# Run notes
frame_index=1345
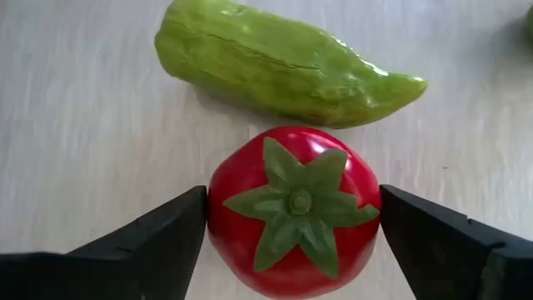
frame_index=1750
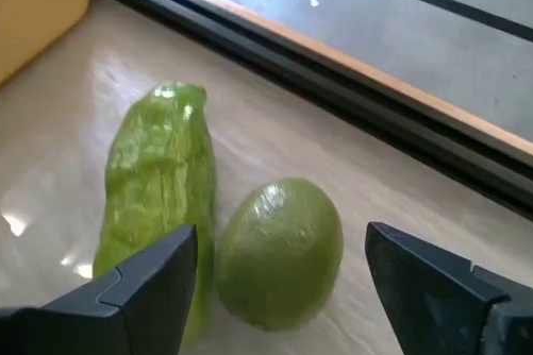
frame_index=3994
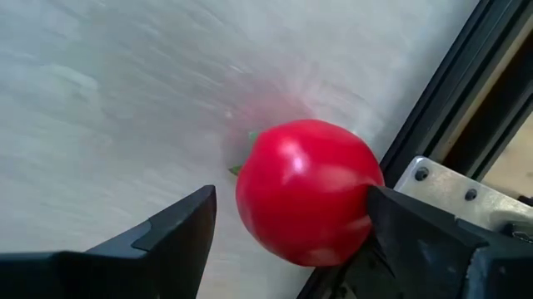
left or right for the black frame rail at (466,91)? Right, as far as I can tell.
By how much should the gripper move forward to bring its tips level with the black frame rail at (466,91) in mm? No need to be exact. I'd say 74 mm.
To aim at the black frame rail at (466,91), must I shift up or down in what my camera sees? Head up to aim at the black frame rail at (466,91).
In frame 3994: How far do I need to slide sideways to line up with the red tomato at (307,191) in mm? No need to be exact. I'd say 4 mm right.
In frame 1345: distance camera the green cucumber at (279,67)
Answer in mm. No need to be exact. It's about 119 mm away.
